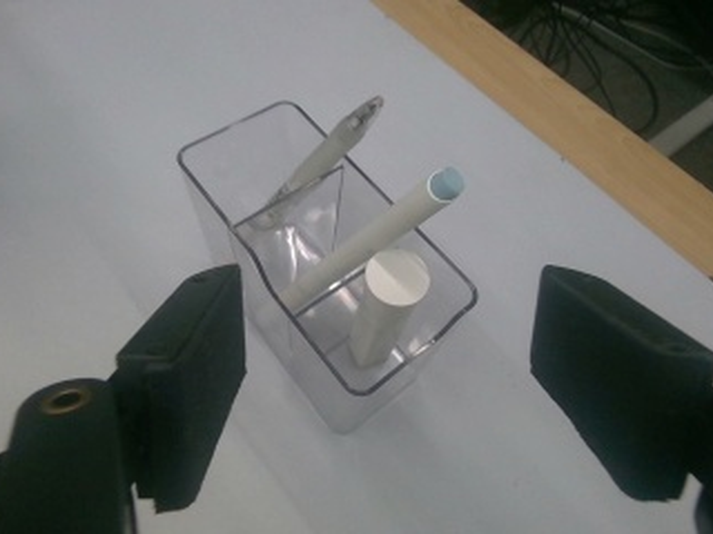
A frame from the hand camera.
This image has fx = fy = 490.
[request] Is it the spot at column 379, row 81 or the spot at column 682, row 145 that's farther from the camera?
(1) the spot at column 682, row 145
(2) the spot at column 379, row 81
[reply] (1)
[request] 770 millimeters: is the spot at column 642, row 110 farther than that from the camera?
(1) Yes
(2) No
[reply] (1)
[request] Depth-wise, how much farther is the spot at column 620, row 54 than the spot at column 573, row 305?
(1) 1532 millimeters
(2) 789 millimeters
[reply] (1)
